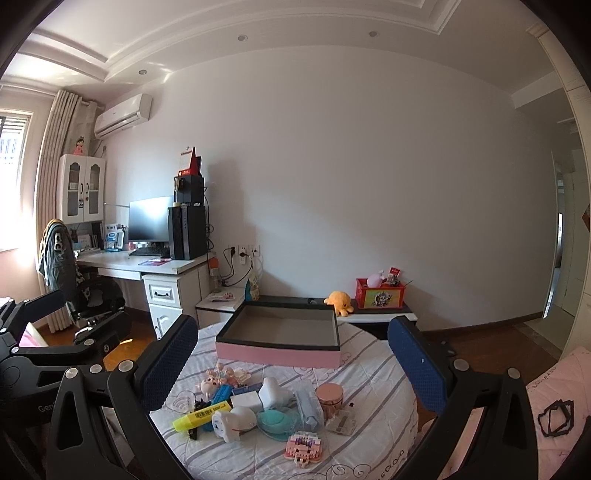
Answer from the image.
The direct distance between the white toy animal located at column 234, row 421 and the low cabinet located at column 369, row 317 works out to 1.25 m.
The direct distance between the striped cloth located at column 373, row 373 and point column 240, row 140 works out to 1.76 m.
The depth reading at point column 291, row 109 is 1.53 m.
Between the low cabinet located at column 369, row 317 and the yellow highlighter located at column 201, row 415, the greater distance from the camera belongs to the low cabinet.
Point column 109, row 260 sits 1.42 m from the camera.
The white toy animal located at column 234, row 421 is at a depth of 0.26 m.
